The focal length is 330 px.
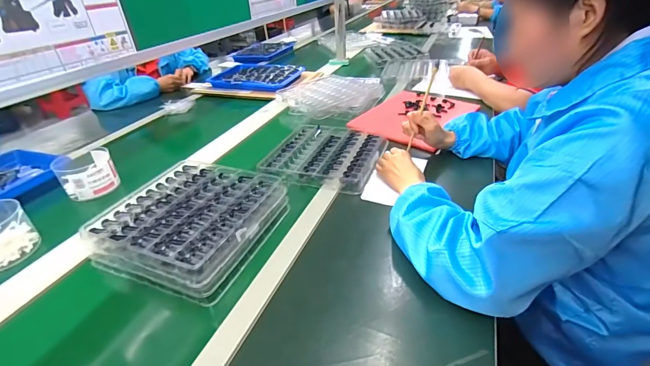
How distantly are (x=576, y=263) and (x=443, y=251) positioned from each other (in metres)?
0.177

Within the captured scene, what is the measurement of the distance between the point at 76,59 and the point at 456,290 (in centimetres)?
70.3

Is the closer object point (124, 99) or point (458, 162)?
point (458, 162)

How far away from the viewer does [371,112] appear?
101.2 centimetres

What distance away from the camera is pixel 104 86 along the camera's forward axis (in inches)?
45.35

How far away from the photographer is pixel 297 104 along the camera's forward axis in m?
1.018

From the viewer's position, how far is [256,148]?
1133 millimetres

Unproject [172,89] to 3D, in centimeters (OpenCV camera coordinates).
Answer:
(-60.3, -36.9, 131.3)

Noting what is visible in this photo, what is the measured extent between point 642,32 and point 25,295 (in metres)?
0.973

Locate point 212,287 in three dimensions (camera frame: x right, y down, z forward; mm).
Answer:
(-166, 155, 492)

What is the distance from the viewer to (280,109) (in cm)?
106.0

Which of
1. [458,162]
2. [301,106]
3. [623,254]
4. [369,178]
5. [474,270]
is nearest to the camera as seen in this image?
[474,270]

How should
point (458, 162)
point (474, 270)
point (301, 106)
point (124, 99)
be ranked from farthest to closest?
point (124, 99) > point (301, 106) > point (458, 162) > point (474, 270)

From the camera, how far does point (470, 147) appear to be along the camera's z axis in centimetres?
77.2

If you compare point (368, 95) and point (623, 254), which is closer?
point (623, 254)

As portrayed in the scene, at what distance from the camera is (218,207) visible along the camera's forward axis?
0.583 meters

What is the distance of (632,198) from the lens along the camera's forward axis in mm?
376

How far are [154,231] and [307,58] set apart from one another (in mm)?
1469

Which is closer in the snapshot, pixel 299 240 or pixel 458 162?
pixel 299 240

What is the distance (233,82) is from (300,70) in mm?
285

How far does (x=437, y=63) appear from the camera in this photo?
1.363 m

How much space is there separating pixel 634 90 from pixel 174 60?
1.566m

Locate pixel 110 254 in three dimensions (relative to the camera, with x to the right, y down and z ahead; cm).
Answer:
(-34.2, 11.4, 52.9)
